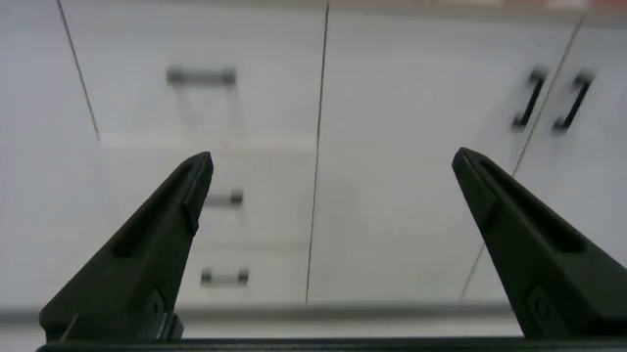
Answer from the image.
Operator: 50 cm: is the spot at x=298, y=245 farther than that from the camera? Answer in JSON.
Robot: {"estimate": true}
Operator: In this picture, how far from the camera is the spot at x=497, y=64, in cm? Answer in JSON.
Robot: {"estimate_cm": 52.3}
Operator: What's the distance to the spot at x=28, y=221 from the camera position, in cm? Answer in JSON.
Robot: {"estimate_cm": 59.5}
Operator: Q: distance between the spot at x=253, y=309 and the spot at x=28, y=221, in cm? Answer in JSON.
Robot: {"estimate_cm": 52.1}
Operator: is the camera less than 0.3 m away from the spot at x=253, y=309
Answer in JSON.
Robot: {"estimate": false}
